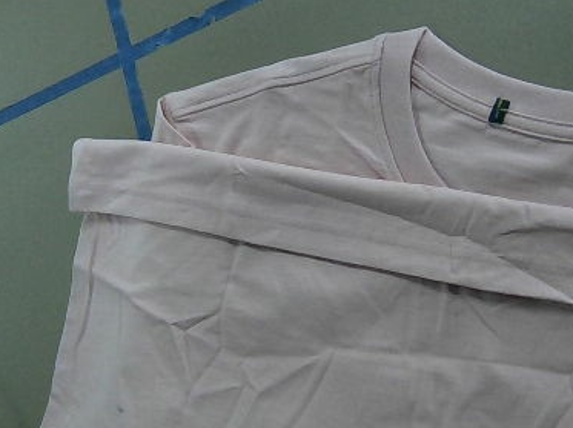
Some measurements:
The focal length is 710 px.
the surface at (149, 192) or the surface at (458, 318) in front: The surface at (458, 318).
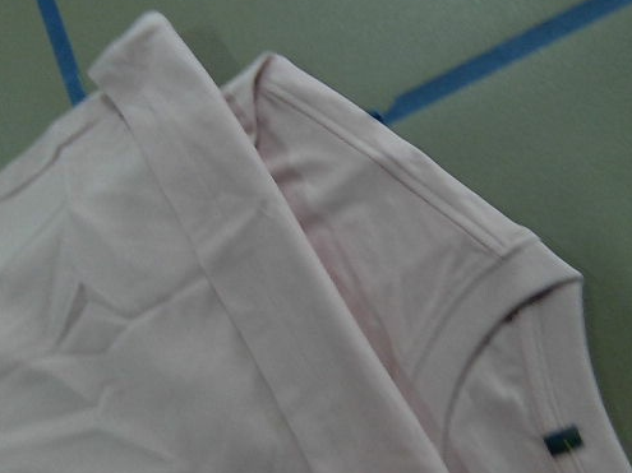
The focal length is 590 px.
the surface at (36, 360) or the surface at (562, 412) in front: The surface at (562, 412).
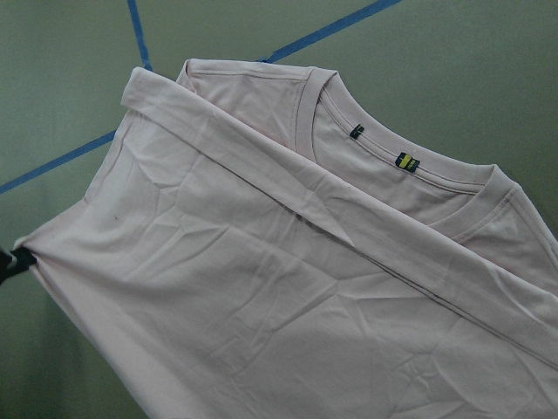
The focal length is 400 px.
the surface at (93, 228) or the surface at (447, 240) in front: The surface at (447, 240).
